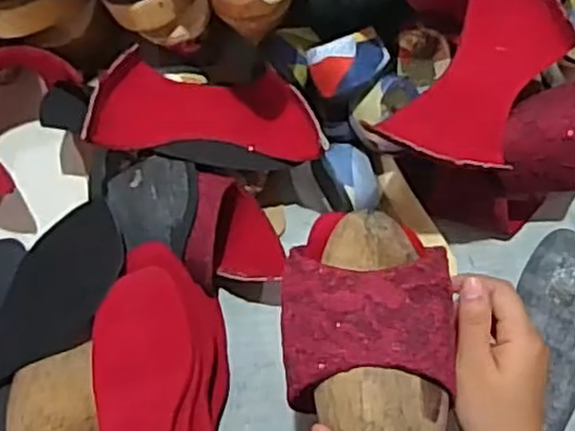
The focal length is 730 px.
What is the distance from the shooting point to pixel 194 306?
21.14 inches

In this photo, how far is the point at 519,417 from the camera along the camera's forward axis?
383 mm

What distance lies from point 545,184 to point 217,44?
0.309 m

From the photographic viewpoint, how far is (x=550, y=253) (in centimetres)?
57.7

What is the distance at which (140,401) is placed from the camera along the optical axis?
0.506 metres

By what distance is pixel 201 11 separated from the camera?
22.68 inches

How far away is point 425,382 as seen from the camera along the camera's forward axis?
1.262 feet

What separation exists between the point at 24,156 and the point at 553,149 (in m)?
0.424

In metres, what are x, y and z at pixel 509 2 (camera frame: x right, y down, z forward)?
(0.157, -0.147, 0.520)

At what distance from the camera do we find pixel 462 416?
1.293 feet

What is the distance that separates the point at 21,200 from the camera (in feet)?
2.069

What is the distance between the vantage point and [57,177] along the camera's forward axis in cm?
63.6

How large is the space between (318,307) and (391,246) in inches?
2.05

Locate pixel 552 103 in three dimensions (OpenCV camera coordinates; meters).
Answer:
(0.193, -0.080, 0.526)

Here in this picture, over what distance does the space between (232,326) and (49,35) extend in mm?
255

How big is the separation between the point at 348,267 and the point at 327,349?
4.6cm

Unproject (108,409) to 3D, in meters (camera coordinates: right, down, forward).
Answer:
(-0.126, 0.139, 0.516)
